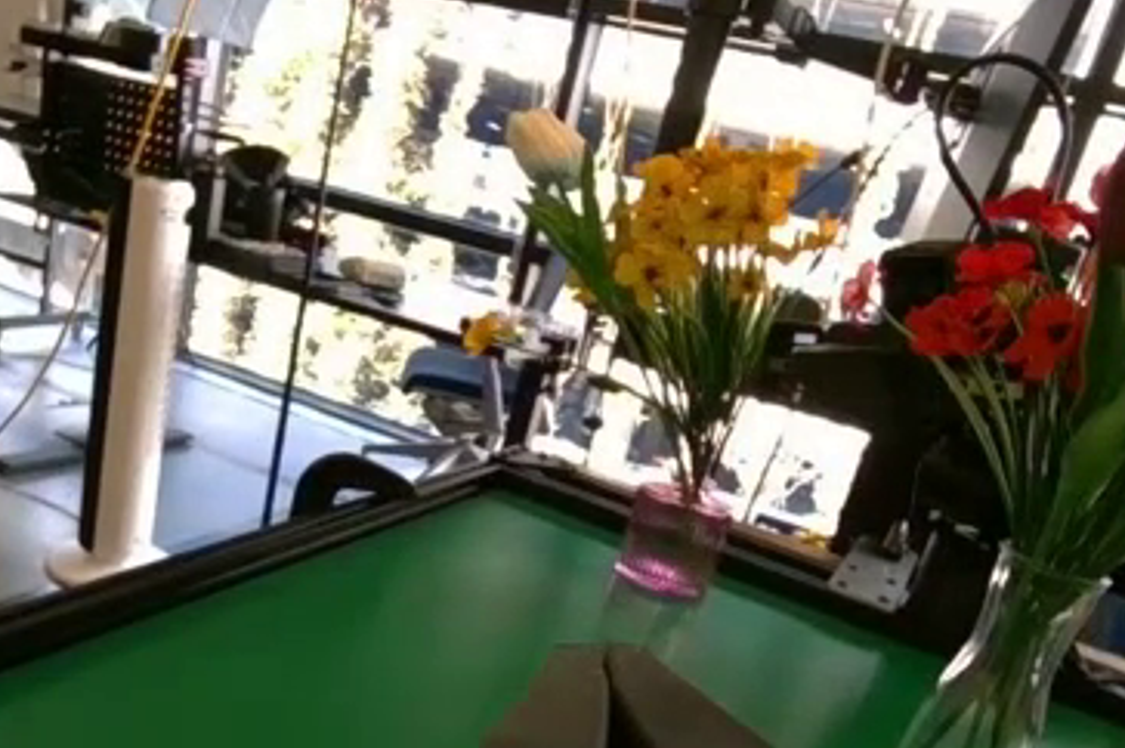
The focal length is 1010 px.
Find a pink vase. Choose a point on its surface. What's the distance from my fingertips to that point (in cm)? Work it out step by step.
Where the fingertips would meet: pixel (581, 701), depth ≈ 11.0 cm
Pink vase: pixel (675, 536), depth ≈ 68.1 cm
Ahead = object depth − fingertip depth = 68.1 − 11.0 = 57.1 cm
Right of the fingertips ≈ 11.6 cm
Down from the fingertips ≈ -1.2 cm
Total distance = √(ahead² + right² + down²) = √(57.1² + 11.6² + (-1.2)²) = 58.3 cm
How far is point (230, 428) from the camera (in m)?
3.526
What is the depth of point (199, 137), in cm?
224.3
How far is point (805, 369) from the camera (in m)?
0.575
